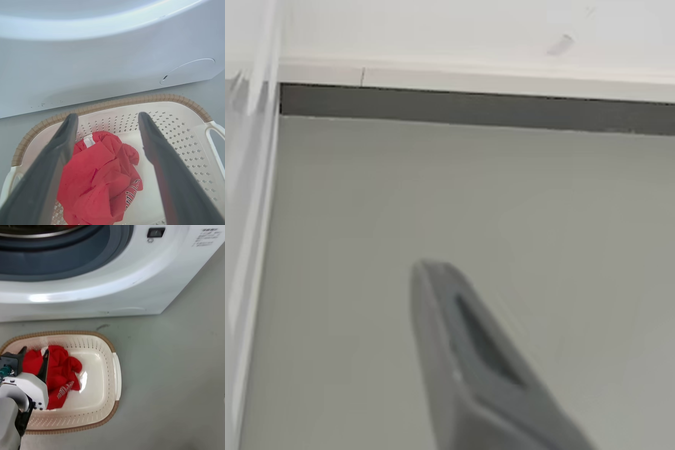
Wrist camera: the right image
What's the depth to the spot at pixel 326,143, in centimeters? ~88.2 cm
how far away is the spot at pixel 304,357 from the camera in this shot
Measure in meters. ~0.633 m
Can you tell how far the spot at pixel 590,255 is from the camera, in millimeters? ~791 mm
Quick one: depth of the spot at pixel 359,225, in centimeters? ~78.0 cm
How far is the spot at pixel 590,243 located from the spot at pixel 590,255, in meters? ~0.019 m
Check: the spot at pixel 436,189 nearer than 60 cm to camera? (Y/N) N
